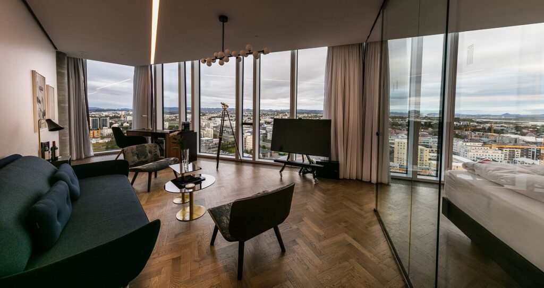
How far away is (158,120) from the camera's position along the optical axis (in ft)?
22.7

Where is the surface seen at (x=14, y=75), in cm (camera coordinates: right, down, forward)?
(-301, -81, 260)

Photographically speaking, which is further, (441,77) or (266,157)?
(266,157)

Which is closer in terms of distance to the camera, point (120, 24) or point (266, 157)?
point (120, 24)

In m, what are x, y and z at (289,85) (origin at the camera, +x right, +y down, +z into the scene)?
(0.42, -1.39, 5.28)

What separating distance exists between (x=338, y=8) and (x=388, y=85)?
1247 mm

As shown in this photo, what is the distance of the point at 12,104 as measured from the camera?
2525mm

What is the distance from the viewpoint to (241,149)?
20.0ft

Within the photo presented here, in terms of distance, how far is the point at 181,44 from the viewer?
4449 millimetres

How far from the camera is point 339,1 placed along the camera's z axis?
108 inches

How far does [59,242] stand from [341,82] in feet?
14.8

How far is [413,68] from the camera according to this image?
5.85 ft

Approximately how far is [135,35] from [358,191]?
191 inches

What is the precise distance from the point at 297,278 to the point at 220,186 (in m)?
2.40

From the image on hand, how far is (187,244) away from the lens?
7.11 feet

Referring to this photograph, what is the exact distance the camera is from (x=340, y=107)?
447 centimetres

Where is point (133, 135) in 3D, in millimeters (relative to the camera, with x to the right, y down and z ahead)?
(-3591, -220, 5742)

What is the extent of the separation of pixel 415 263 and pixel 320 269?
27.6 inches

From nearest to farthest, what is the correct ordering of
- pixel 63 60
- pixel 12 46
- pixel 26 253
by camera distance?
pixel 26 253 < pixel 12 46 < pixel 63 60

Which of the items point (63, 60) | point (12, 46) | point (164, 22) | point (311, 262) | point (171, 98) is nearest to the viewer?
point (311, 262)

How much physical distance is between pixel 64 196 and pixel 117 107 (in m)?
5.99

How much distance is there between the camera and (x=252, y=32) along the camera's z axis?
3.77 m
